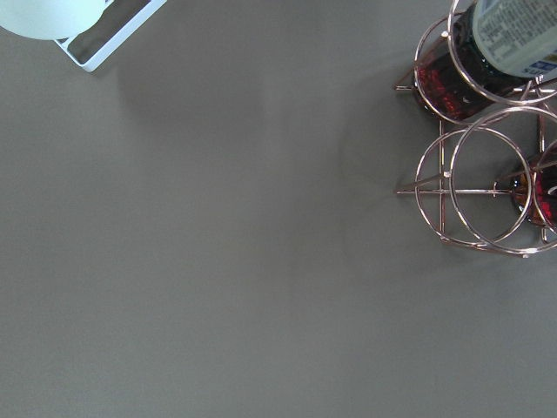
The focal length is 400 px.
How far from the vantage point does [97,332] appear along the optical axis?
351 millimetres

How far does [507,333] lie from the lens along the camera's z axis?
1.157 ft

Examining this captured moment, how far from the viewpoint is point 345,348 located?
352mm

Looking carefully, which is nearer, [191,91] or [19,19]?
[19,19]

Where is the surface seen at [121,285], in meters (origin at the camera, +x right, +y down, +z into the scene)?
(-0.137, 0.064, 0.352)

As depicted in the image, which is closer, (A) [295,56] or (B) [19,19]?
(B) [19,19]

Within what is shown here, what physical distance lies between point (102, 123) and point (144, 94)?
44mm

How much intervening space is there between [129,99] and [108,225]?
111 millimetres

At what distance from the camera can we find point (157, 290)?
0.352 metres

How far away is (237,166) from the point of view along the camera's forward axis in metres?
0.354

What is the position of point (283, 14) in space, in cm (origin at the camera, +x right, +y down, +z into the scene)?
(0.4, -17.3, 35.6)

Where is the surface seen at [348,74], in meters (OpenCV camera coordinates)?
(0.061, -0.120, 0.356)

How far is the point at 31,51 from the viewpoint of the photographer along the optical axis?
353mm

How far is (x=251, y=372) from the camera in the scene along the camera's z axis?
1.151 ft

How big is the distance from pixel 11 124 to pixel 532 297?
48.0 centimetres

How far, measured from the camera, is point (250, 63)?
1.166 ft

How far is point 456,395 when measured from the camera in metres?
0.351

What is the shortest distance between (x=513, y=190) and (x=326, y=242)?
0.167 metres

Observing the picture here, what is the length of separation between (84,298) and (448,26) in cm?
35.0

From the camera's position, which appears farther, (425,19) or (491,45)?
(425,19)

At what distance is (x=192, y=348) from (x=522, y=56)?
0.320 meters
